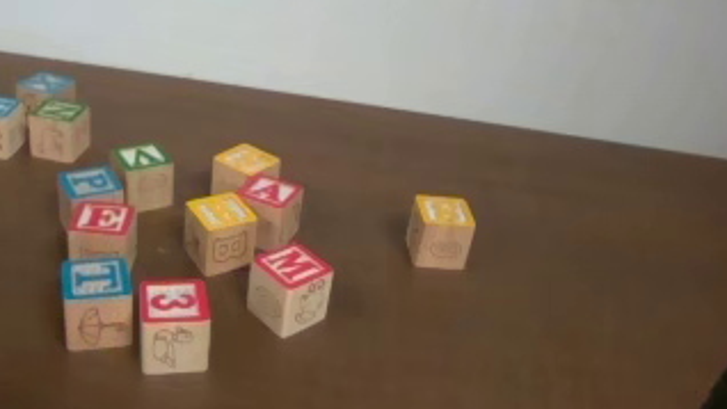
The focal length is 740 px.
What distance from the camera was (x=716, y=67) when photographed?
23.73 inches

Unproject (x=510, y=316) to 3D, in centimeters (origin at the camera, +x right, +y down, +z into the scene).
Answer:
(7.8, 6.0, 41.5)

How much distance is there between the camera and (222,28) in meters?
0.593

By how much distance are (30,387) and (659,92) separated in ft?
1.679

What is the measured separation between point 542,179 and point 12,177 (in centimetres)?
37.0

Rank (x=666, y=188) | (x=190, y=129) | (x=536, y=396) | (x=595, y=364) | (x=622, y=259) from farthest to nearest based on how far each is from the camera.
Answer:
(x=666, y=188) > (x=190, y=129) > (x=622, y=259) > (x=595, y=364) > (x=536, y=396)

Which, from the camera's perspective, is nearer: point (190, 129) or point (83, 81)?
point (190, 129)

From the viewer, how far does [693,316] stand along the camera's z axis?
1.463 feet

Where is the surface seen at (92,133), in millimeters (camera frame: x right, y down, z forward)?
(-194, -51, 510)

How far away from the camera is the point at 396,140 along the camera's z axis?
581 mm

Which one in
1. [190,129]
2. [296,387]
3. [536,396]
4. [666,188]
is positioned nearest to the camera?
[296,387]

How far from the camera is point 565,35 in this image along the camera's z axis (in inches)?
23.28

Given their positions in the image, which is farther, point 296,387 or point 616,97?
point 616,97

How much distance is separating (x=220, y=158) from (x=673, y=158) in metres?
0.386

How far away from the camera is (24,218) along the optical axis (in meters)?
0.411

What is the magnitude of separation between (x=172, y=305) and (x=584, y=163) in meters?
0.378

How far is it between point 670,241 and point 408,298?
20.5 cm

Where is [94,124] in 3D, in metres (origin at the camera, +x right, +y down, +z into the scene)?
(-0.198, -0.059, 0.524)

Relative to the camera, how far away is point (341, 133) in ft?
1.883

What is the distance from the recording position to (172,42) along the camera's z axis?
60.1cm

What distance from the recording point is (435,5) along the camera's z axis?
0.581 m

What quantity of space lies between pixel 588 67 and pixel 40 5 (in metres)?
0.449

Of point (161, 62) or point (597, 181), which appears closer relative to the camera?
point (597, 181)
